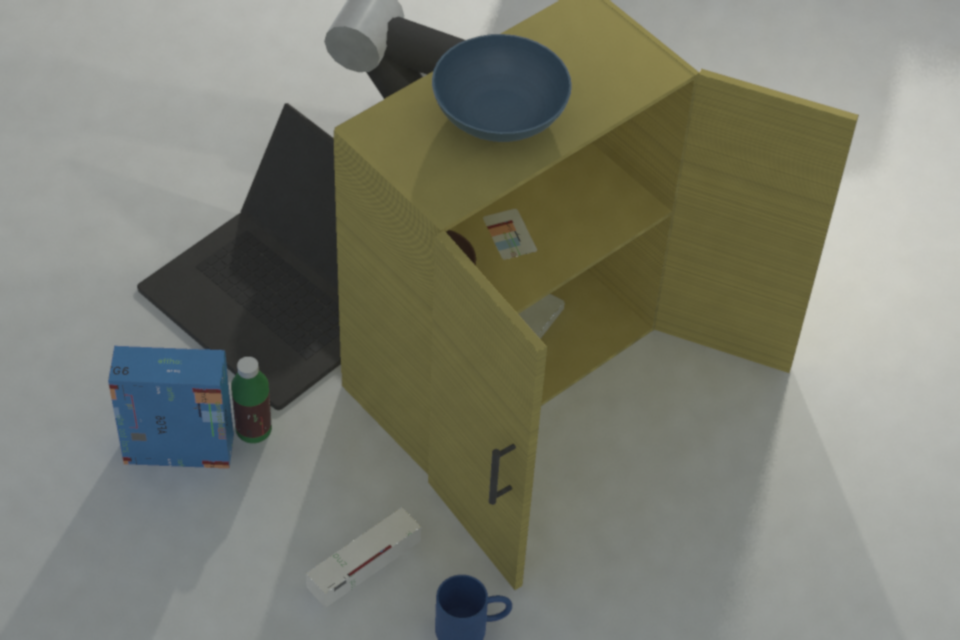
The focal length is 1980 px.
**Give me the range from the camera to the surface at (264, 225).**
Approx. 3.25 m.

**How far off is the laptop at pixel (268, 269) from whoever took this picture?**
Approx. 3.20 m.

**Where along the depth axis is the bottle at pixel (251, 402), counting from the camera?**
Approx. 2.92 m.

**Where along the depth axis is the card at pixel (509, 234), counting from the camera?**
Approx. 2.90 m.

**Report the depth value at the surface at (934, 28).**
Approx. 3.62 m.

**Find the distance between the mug at pixel (465, 608) and the camera.**
Approx. 2.84 m.

